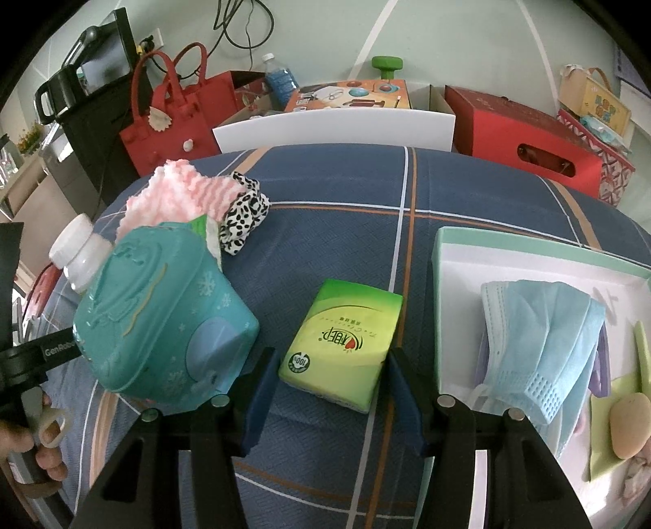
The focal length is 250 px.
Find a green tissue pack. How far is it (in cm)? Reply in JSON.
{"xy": [342, 346], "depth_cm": 11.7}
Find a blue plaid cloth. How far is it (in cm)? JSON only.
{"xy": [346, 195], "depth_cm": 22.3}
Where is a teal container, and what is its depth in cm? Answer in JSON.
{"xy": [163, 322], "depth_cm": 7.8}
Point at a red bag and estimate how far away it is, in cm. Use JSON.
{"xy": [175, 124], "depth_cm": 35.8}
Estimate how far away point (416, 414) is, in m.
0.07
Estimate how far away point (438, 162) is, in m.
0.25
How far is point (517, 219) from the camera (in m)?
0.18
